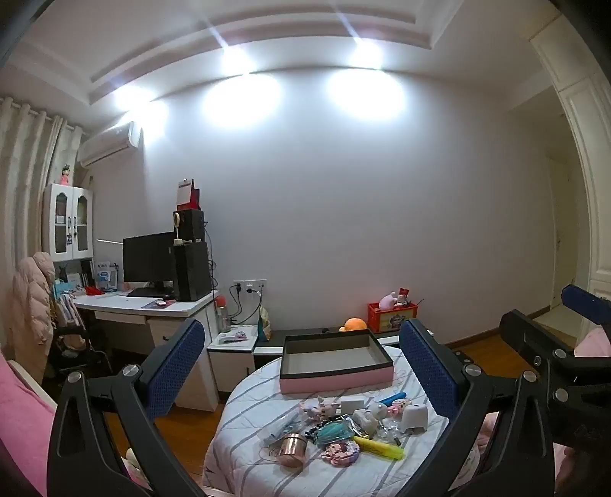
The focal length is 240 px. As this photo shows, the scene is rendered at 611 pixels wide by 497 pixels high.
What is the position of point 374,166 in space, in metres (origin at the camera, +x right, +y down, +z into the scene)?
(0.565, -0.635, 1.628)

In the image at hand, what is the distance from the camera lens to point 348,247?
1658 millimetres

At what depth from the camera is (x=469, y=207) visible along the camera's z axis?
1.633m

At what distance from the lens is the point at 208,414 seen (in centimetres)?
116.8

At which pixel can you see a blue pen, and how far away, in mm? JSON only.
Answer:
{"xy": [391, 400], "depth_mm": 407}

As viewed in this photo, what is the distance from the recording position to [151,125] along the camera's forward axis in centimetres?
164.0

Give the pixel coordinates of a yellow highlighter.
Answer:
(378,447)

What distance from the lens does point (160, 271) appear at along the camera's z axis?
1501mm

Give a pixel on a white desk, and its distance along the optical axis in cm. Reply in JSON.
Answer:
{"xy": [118, 302], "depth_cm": 127.9}

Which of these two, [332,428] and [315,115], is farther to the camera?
[315,115]

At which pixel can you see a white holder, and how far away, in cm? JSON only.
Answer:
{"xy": [414, 419], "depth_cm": 31.1}

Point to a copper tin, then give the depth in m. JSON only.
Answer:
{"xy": [292, 449], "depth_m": 0.277}

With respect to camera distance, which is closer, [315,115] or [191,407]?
[191,407]

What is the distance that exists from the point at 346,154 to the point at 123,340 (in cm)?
265.2

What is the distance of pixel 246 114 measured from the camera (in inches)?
63.71

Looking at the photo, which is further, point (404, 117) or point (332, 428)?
point (404, 117)

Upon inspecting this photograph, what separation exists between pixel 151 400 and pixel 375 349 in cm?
67.6

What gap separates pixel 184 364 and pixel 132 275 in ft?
6.252

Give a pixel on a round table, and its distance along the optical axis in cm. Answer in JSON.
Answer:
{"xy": [267, 386], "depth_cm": 52.4}

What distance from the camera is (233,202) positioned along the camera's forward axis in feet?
5.416

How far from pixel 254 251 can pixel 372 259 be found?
0.855m

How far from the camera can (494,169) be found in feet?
5.272

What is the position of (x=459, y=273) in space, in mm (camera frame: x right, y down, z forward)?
(1353, 187, 1659)
